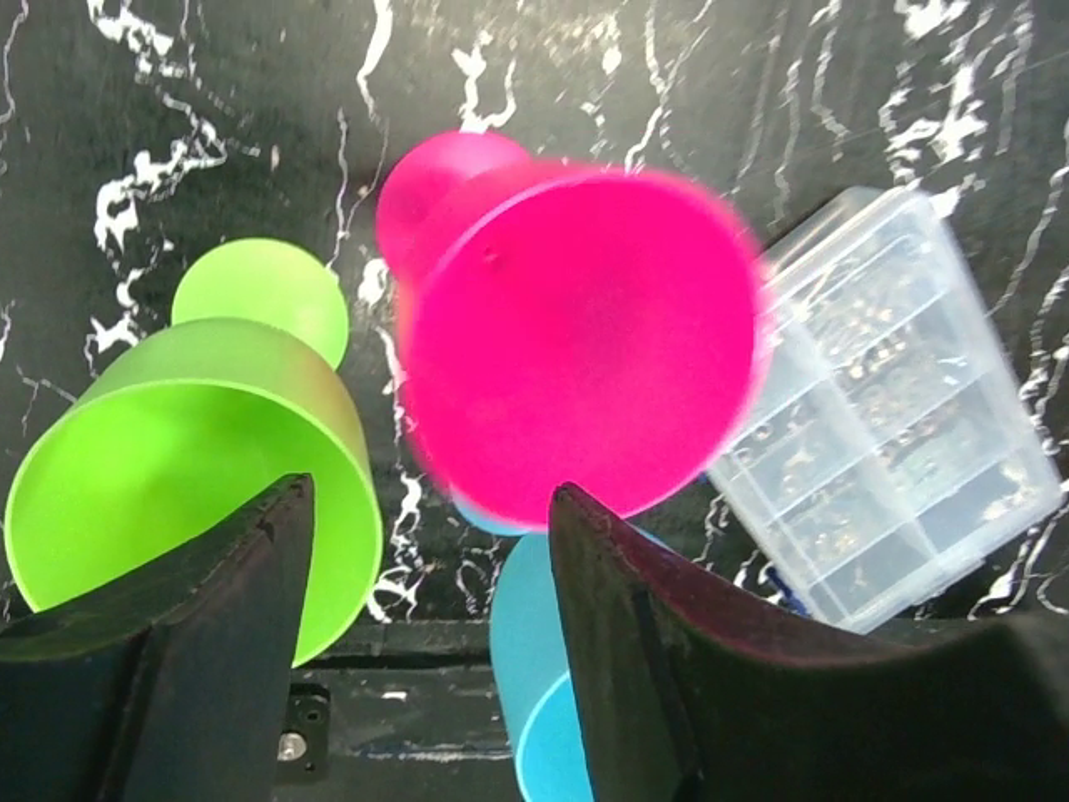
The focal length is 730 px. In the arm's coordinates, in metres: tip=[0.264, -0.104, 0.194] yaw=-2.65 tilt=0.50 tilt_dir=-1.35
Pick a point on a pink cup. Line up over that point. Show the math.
Pink cup: at (583, 309)
Going straight down, the gripper lands at: (421, 465)
Offset right in the image ≈ 0.054 m
Offset up in the image ≈ 0.020 m
Image right, in the arm's axes = (cos(yaw), sin(yaw)) = (cos(-2.65), sin(-2.65)) = (-0.882, -0.472)
Image up, in the arm's axes = (-sin(yaw), cos(yaw)) = (0.472, -0.882)
Move = offset right · image right + offset up · image up = 0.054 · (-0.882, -0.472) + 0.020 · (0.472, -0.882) = (-0.038, -0.043) m
Goal = tip + move = (0.264, -0.104) + (-0.038, -0.043) = (0.226, -0.147) m
Length of the move = √((-0.038)² + (-0.043)²) = 0.057 m
Lined up before the move (within 0.02 m)? 0.057 ≥ 0.02, so no
